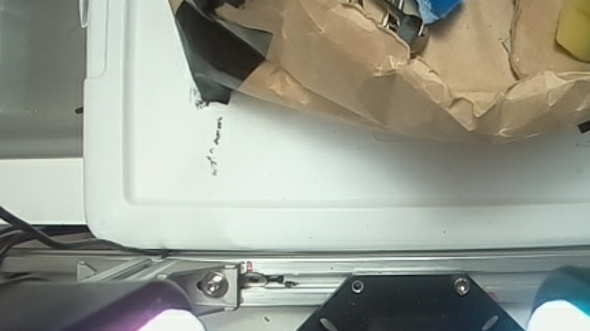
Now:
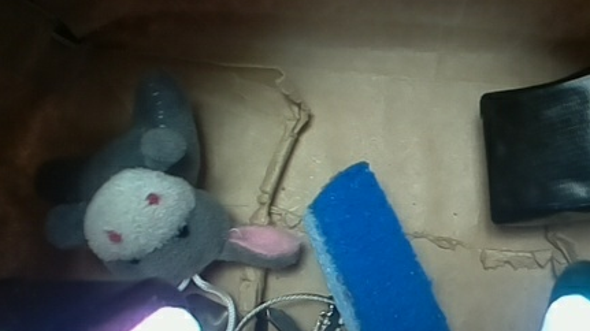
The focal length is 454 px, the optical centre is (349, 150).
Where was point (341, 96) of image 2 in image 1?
out of view
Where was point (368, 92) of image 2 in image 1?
out of view
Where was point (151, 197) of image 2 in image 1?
out of view
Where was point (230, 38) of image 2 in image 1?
out of view
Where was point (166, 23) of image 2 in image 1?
out of view
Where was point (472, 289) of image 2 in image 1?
out of view
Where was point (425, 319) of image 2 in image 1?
out of view
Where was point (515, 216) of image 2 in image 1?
out of view
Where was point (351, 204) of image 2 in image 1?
out of view
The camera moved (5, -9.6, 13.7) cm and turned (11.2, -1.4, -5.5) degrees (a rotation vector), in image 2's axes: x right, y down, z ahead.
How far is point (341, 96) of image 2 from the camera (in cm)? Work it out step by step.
In image 1: out of view, so can't triangulate
Depth by eye ≈ 17.6 cm
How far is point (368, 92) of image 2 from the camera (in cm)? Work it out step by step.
In image 1: out of view, so can't triangulate
Depth by eye ≈ 17.6 cm
